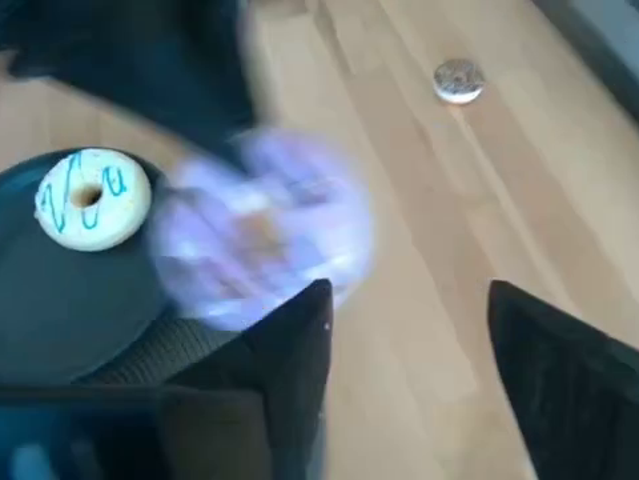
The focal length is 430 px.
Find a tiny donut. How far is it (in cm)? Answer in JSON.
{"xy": [92, 199], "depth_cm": 33.0}
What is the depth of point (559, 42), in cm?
45.9
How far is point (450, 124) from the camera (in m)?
0.410
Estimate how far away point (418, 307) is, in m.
0.328
